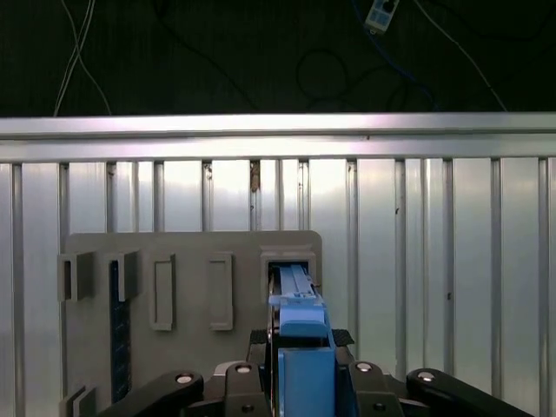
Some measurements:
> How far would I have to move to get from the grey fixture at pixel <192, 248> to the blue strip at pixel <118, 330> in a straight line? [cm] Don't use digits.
Eight centimetres
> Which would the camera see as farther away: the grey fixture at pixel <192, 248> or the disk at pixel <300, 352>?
The grey fixture
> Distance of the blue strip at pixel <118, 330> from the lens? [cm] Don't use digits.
Twenty-six centimetres
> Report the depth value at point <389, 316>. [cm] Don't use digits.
Twenty-eight centimetres
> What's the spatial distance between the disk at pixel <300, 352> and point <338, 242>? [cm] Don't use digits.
Seventeen centimetres
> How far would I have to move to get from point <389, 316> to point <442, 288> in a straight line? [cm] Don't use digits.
Five centimetres
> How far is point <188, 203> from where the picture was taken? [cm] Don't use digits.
Twenty-eight centimetres
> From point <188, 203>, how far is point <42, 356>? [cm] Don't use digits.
Eighteen centimetres
